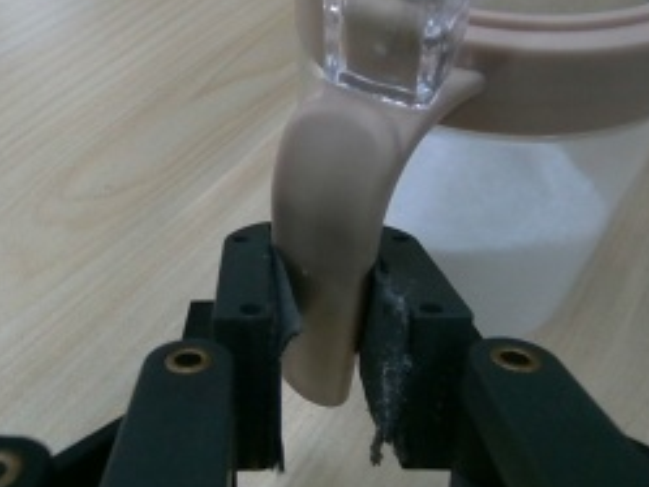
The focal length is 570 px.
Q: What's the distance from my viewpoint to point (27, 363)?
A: I'd say 14.9 cm.
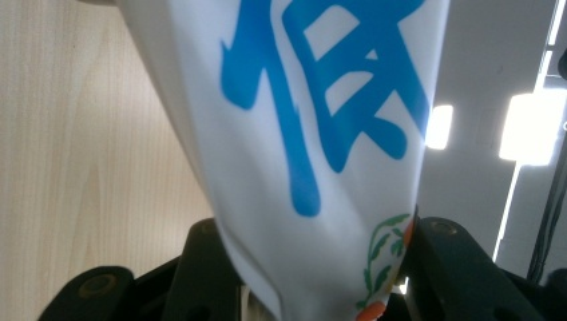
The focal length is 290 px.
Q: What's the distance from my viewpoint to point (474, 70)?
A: I'd say 135.1 cm.
